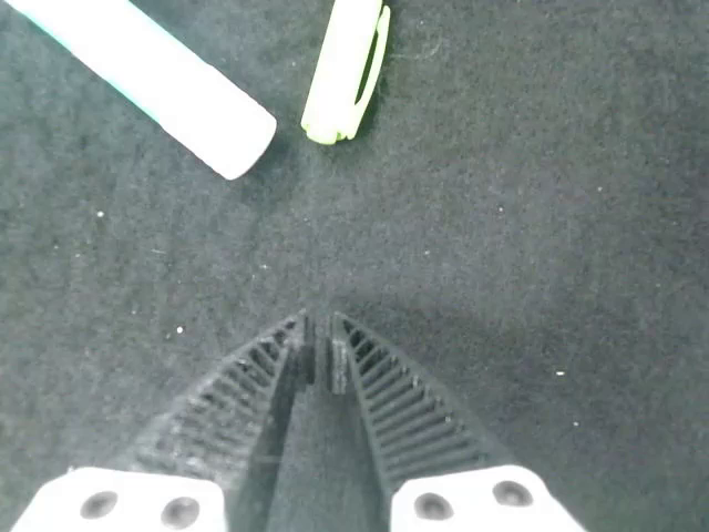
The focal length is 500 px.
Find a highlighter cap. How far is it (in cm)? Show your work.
Pixel: (346, 72)
Edge pixels: (317, 62), (377, 79)
Size in pixels = sqrt((377 - 317)^2 + (79 - 62)^2) = 62 px
Physical size ≈ 1.8 cm
Distance from the camera = focal length * physical size / size in pixels = 500 * 1.8 / 62 = 14.5 cm
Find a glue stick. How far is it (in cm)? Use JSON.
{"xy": [144, 83], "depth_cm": 13.6}
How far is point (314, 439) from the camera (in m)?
0.14
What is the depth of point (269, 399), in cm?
10.1
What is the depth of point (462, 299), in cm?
14.6
